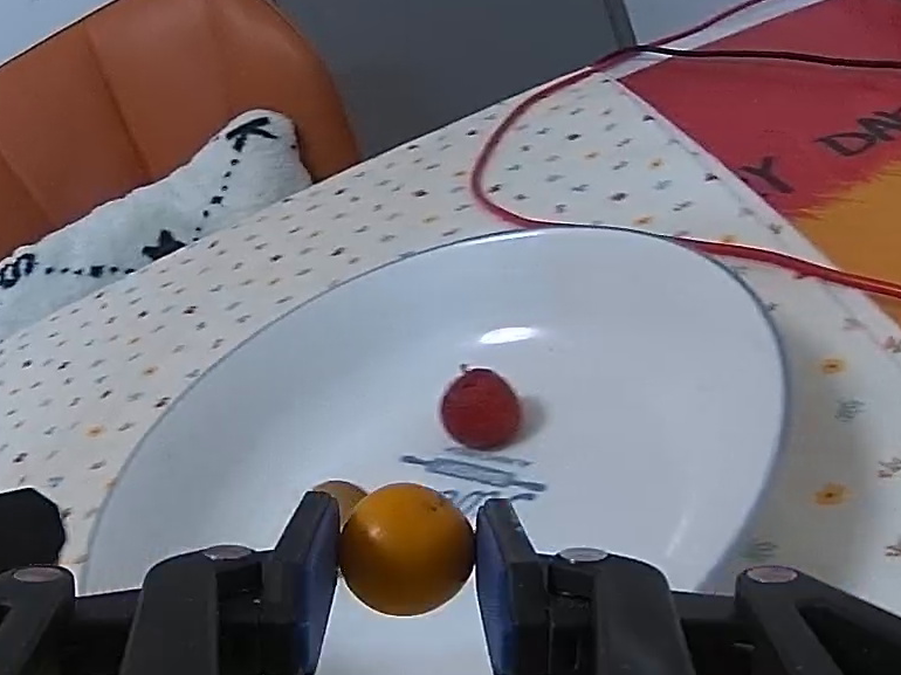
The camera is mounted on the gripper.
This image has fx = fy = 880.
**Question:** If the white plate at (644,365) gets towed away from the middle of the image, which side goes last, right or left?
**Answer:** Left.

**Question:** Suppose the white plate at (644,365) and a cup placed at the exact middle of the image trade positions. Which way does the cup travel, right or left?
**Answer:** Right.

